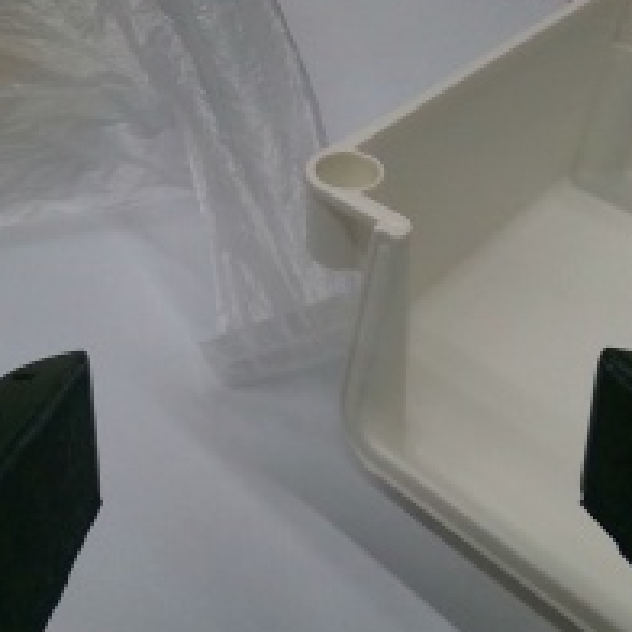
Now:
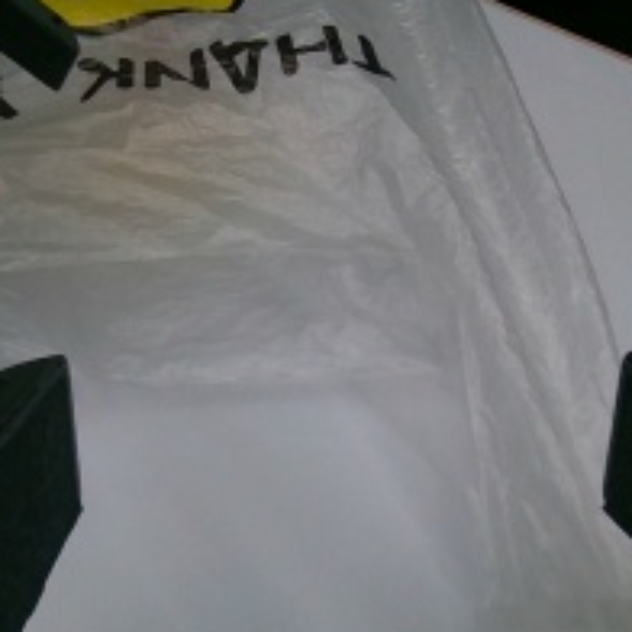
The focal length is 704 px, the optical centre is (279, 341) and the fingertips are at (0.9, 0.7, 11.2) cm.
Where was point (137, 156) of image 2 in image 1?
out of view
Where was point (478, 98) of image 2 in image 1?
out of view
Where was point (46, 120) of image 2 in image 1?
out of view
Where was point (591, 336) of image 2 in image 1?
[304, 137]
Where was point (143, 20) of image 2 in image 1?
out of view
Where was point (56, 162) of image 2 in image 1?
out of view
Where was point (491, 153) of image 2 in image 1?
[230, 4]
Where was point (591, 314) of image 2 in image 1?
[306, 120]
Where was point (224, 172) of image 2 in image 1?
out of view
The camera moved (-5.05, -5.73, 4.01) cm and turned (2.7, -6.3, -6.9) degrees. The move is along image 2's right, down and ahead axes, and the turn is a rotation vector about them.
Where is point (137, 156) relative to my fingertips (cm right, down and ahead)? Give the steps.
In image 1: out of view, so can't triangulate
Estimated depth ≈ 23.6 cm
Right of the camera = (x − centre x) × depth / focal length = (137 − 279) × 23.6 / 704 = -4.8 cm
Down from the camera = (y − centre y) × depth / focal length = (156 − 341) × 23.6 / 704 = -6.2 cm
Offset = (right, down, depth) − fingertips = (-4.8, -6.2, 23.6) − (0.9, 0.7, 11.2) = (-5.7, -6.9, 12.4) cm
If I closed now, would that point be between the fingertips? no
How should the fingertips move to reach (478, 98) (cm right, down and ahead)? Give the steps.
In image 1: out of view, so can't triangulate
Estimated depth ≈ 26.7 cm
Right of the camera = (x − centre x) × depth / focal length = (478 − 279) × 26.7 / 704 = 7.5 cm
Down from the camera = (y − centre y) × depth / focal length = (98 − 341) × 26.7 / 704 = -9.2 cm
Offset = (right, down, depth) − fingertips = (7.5, -9.2, 26.7) − (0.9, 0.7, 11.2) = (6.6, -9.9, 15.5) cm
If I closed now, would that point be between the fingertips? no
